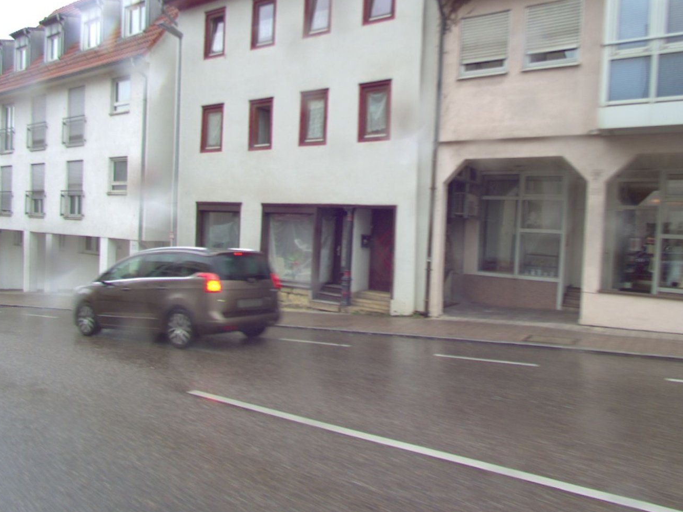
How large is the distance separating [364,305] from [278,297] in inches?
200

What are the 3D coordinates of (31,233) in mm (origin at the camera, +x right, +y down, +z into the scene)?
(-13289, -937, 22948)

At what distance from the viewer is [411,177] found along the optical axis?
38.7 ft

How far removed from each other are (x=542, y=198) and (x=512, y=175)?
1166 millimetres

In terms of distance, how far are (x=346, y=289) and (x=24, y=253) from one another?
21.2m

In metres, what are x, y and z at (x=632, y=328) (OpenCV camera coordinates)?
(5.27, 1.28, 9.37)

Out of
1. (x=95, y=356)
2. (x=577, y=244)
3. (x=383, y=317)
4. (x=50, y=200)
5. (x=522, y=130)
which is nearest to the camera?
(x=522, y=130)

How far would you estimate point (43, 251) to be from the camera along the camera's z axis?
25.5m

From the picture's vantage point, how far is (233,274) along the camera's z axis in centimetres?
788

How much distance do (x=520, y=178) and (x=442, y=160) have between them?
9.37 ft

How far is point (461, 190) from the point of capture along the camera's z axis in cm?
1345

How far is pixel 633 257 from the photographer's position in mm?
13643

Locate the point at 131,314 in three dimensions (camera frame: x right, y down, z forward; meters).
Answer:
(-3.56, 0.97, 9.05)

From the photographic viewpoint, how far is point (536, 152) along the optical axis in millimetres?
10253

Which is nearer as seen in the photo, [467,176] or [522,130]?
[522,130]

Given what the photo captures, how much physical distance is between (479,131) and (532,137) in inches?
43.3

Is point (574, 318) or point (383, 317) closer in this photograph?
point (574, 318)

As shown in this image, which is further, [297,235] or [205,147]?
[205,147]

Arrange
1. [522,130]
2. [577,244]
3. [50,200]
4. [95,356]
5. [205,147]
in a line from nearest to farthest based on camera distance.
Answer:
1. [522,130]
2. [577,244]
3. [205,147]
4. [95,356]
5. [50,200]

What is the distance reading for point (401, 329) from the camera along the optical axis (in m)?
10.4

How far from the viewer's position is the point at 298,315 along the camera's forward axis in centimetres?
826

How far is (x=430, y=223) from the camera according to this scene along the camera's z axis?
1163cm

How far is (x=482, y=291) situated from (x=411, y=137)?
422 cm
